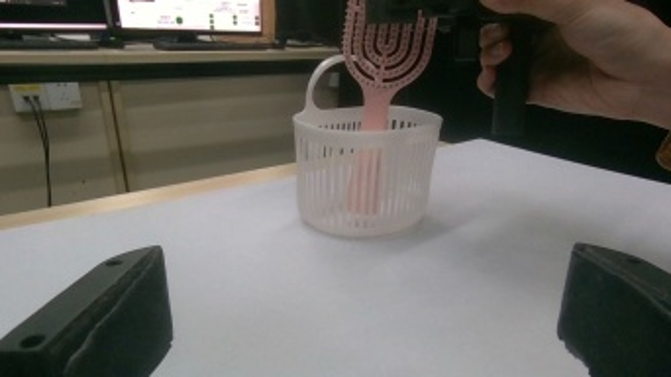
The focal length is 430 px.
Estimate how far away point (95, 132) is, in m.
1.321
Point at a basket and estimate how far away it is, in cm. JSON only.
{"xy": [363, 169], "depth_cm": 33.2}
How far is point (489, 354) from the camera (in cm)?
24.3
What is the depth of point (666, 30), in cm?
24.9
